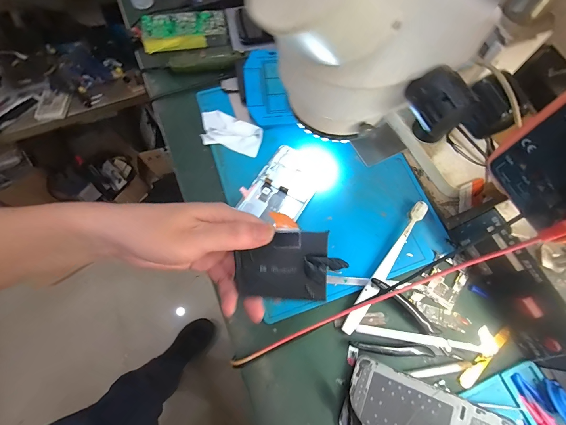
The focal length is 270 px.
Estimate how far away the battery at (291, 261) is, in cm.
22.5
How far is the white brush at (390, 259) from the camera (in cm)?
32.2
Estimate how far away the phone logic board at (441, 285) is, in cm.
32.3
